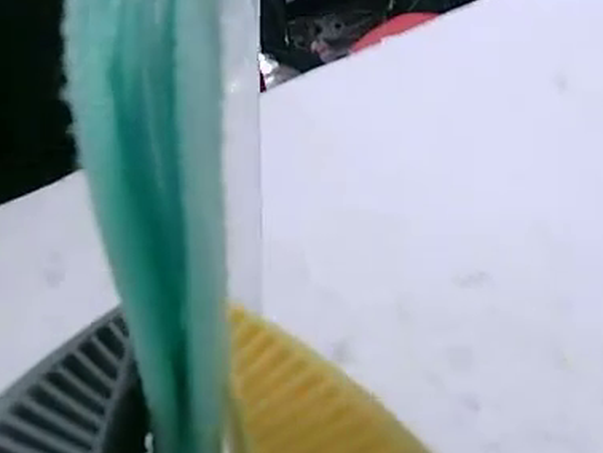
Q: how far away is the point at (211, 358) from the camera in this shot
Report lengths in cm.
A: Its depth is about 11.3 centimeters.
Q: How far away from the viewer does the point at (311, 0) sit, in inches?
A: Roughly 84.4 inches.
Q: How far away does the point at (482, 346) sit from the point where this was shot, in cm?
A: Approximately 34.9 centimeters.
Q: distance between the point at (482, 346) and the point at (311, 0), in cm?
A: Best guess: 193.9 centimeters.
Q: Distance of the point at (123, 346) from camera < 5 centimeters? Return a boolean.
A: False
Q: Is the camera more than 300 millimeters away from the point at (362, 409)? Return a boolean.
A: False
